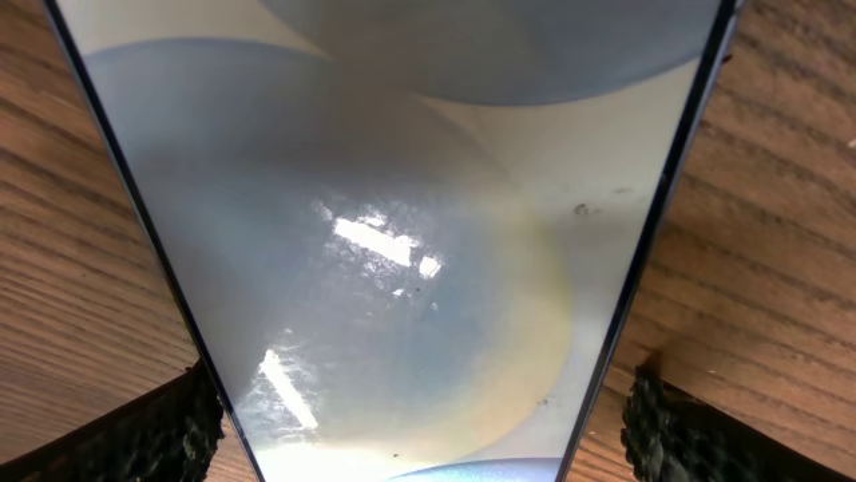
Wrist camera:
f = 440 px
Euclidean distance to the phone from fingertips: 5.5 cm
